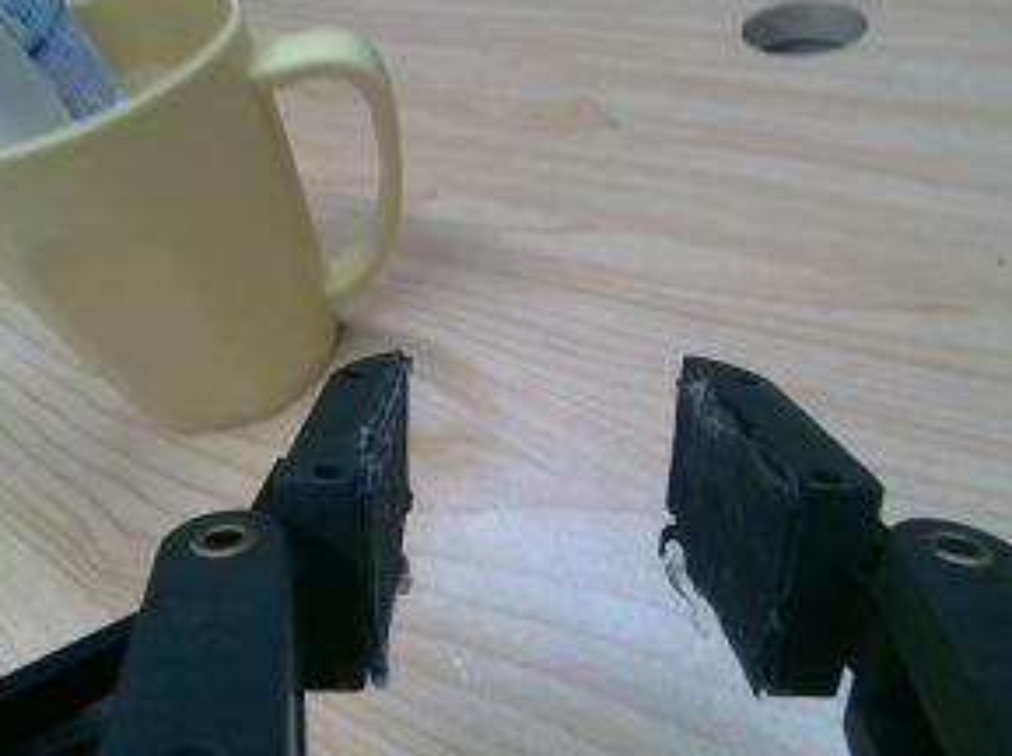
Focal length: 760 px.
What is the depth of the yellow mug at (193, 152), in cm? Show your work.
Physical span ≈ 9.6 cm
Opposite edges: (35, 311), (314, 31)
Apparent span = √((314 - 35)² + (311 - 31)²) = 395 px
Distance from the camera = focal length × physical span / apparent span = 760 × 9.6 / 395 = 18.5 cm
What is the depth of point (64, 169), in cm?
15.4
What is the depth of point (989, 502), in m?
0.170
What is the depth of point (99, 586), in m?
0.202
